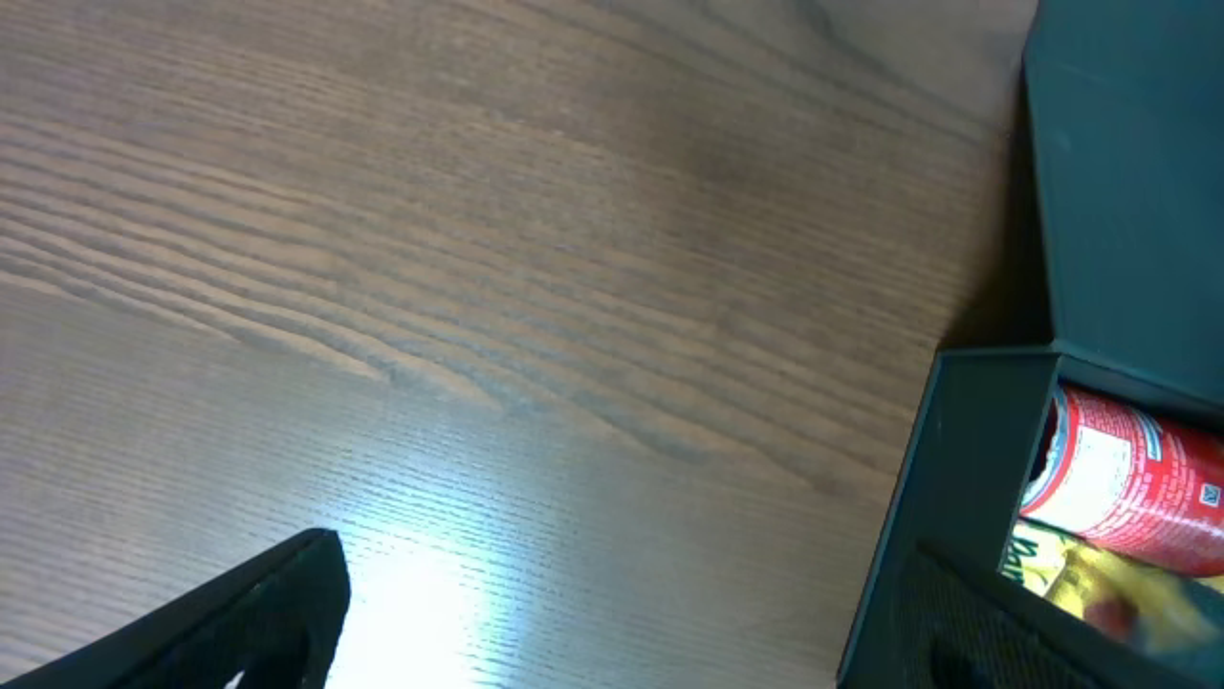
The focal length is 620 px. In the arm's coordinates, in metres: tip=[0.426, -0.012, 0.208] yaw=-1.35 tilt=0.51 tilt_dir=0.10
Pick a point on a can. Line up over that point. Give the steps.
Can: pixel (1129, 471)
Going straight down, the gripper lands at: (584, 432)
Offset right in the picture ~ 0.219 m
Offset up in the picture ~ -0.009 m
Picture right, in the arm's axes = (cos(yaw), sin(yaw)) = (cos(-1.35), sin(-1.35)) = (0.219, -0.976)
Picture up, in the arm's axes = (-sin(yaw), cos(yaw)) = (0.976, 0.219)
Move = offset right * picture right + offset up * picture up = 0.219 * (0.219, -0.976) + (-0.009) * (0.976, 0.219) = (0.039, -0.216) m
New position = tip + move = (0.426, -0.012) + (0.039, -0.216) = (0.465, -0.228) m
Length of the move = sqrt(0.039**2 + (-0.216)**2) = 0.219 m
Lined up to begin with (within 0.02 m)? 0.219 >= 0.02, so no
